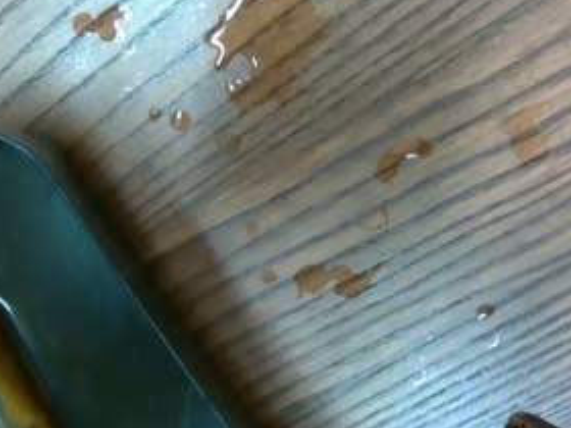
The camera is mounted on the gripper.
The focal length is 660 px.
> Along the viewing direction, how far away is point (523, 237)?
0.21 meters
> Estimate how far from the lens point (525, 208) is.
0.21 meters
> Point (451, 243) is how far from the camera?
0.21 meters
